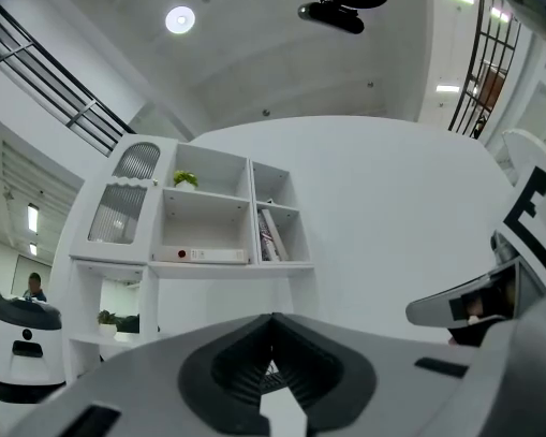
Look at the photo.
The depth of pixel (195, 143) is 2.24 m.
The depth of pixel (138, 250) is 0.41 m.
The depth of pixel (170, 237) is 0.70 m.
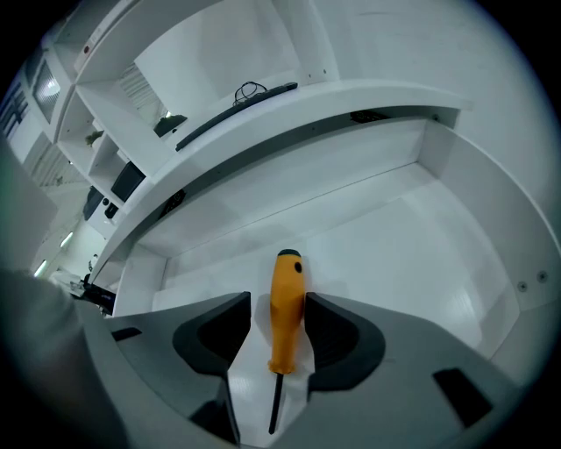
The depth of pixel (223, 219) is 0.17 m.
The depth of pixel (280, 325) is 0.09 m.
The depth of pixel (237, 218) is 0.18 m.
